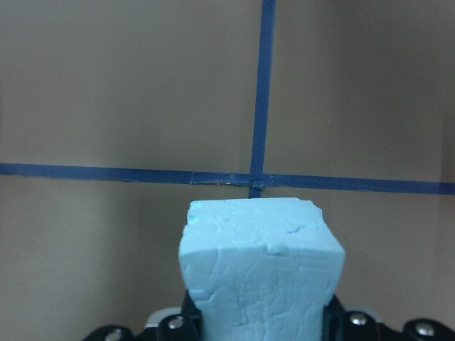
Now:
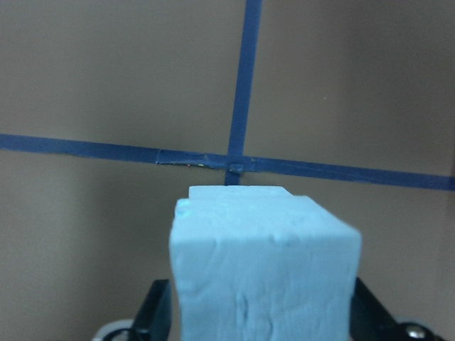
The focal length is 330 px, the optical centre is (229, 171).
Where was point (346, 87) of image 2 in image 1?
[347, 111]
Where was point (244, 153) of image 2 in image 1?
[264, 172]
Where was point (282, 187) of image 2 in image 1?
[297, 198]
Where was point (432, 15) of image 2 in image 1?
[415, 47]
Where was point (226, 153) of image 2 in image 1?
[249, 172]
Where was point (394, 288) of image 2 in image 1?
[399, 281]
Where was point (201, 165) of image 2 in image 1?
[228, 183]
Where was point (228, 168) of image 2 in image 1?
[251, 184]
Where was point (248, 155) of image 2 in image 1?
[267, 173]
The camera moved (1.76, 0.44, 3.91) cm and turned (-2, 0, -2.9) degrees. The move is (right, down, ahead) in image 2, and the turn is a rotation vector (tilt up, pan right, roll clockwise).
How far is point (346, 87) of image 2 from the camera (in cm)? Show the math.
Match in image 1: (347, 111)
Lens distortion: small
Corrected for the turn = (347, 111) rotated by (2, 0, 2.9) degrees = (351, 105)
Disparity in y = 105 − 87 = 18 px
Pixels from centre = 105 − 171 = -66 px
Depth = (focal length × move down − pixels from centre × move ahead) ÷ disparity = (330 × 0.44 − (-66) × 3.91) ÷ 18 = (145.2 − (-258.06)) ÷ 18 = 403.26 ÷ 18 = 22.4 cm
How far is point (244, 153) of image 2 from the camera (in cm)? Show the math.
Match in image 1: (264, 172)
Lens distortion: small
Corrected for the turn = (264, 172) rotated by (2, 0, 2.9) degrees = (264, 162)
Disparity in x = 264 − 244 = 20 px
Pixels from centre = 264 − 229 = 35 px
Depth = (focal length × move right − pixels from centre × move ahead) ÷ disparity = (330 × 1.76 − 35 × 3.91) ÷ 20 = (580.8 − 136.85) ÷ 20 = 443.95 ÷ 20 = 22.2 cm
